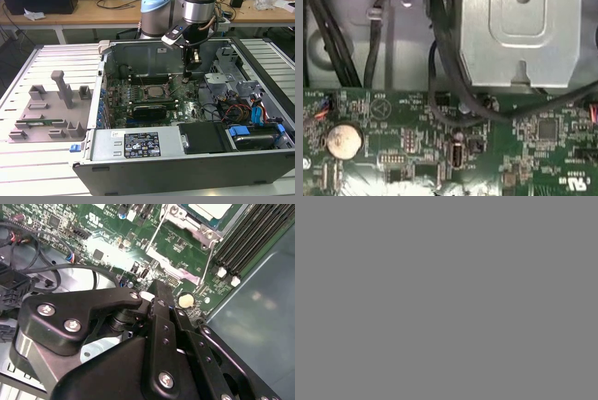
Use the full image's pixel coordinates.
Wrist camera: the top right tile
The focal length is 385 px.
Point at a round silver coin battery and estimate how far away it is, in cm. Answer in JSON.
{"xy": [344, 138], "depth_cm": 22.2}
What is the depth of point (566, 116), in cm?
23.9
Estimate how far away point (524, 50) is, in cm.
15.1
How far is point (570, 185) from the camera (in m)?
0.240
